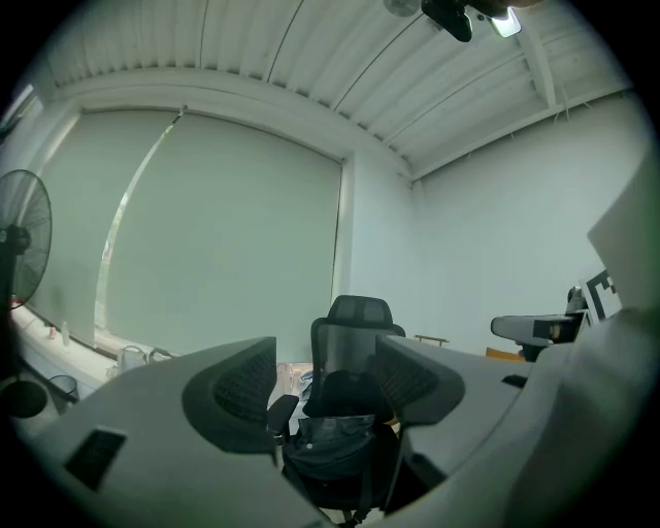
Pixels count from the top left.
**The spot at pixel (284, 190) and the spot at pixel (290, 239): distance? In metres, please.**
The distance is about 0.437 metres.

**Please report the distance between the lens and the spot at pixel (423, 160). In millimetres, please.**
Looks like 1700 millimetres.

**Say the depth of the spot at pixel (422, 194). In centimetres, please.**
182.4 centimetres from the camera.

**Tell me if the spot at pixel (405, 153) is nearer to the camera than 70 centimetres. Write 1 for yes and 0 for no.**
0

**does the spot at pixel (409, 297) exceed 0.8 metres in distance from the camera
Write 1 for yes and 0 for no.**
1

